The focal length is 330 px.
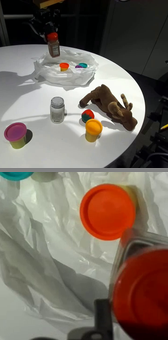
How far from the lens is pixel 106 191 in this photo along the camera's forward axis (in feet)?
0.975

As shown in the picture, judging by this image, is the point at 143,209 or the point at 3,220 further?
the point at 3,220

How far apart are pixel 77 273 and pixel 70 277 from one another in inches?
0.41

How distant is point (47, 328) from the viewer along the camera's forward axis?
0.444 meters

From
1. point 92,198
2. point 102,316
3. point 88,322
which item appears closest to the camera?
point 102,316

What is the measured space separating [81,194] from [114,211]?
0.065m

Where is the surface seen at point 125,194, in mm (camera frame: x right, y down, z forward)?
(36, -53, 292)

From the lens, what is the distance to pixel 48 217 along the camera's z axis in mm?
368

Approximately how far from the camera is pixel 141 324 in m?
0.137

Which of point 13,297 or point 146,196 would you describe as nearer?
point 146,196

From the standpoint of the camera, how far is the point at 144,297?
136 mm

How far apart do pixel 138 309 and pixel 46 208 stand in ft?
0.830

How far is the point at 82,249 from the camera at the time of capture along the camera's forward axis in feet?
1.209

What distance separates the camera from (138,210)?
33.7 cm

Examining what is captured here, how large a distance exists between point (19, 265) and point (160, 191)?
6.09 inches

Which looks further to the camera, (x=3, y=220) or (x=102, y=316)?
(x=3, y=220)

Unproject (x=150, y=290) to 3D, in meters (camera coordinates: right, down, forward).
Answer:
(0.028, 0.015, 0.135)

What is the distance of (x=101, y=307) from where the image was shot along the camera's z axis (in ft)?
0.502

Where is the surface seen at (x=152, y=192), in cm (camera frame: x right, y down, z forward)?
(6.6, -6.1, 32.1)

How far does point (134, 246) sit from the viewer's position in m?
0.190

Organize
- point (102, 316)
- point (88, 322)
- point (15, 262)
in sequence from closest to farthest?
point (102, 316)
point (15, 262)
point (88, 322)

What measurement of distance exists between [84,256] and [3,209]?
0.344ft
